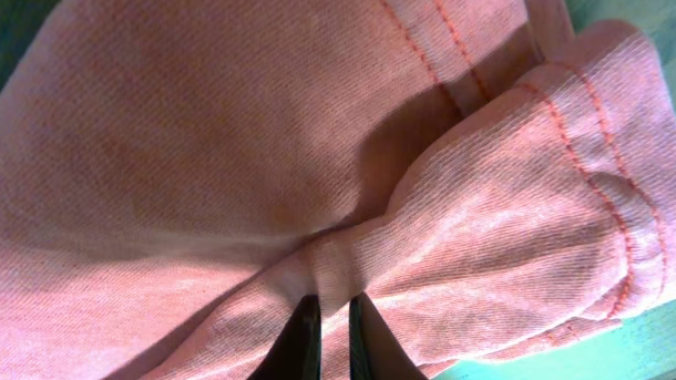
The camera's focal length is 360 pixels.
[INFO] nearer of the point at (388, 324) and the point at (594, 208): The point at (594, 208)
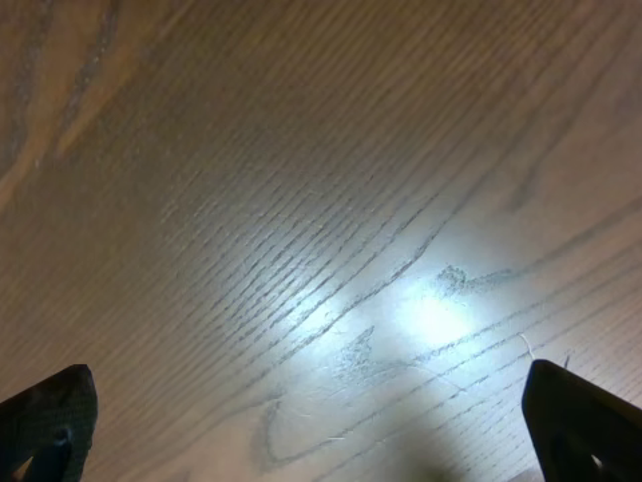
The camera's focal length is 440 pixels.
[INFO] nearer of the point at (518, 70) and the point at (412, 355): The point at (518, 70)
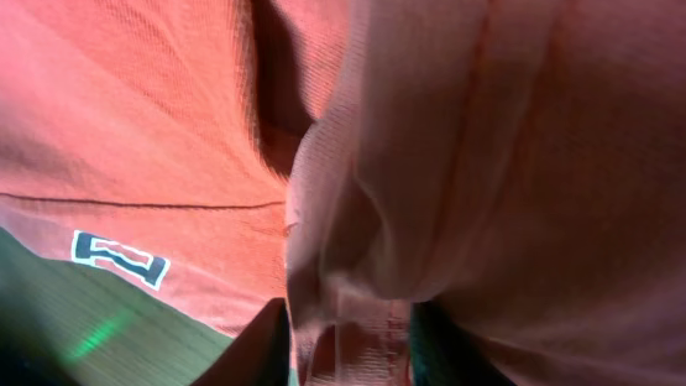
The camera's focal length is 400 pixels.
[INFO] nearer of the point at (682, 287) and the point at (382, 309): The point at (682, 287)
